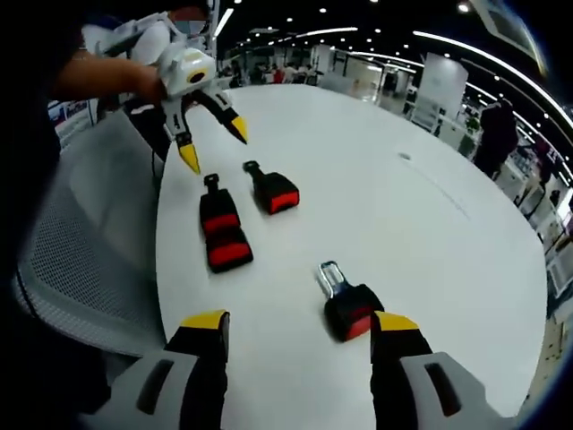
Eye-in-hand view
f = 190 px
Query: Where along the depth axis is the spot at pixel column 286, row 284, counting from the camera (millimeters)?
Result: 210 mm
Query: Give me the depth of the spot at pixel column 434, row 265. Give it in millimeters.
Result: 228 mm
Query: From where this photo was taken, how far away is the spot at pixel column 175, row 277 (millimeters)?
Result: 202 mm
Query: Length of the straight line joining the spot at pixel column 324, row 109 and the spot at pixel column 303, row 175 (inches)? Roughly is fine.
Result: 24 in
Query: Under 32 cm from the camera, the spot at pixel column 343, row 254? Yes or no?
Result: yes
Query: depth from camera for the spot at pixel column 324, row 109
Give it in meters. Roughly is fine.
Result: 0.76 m
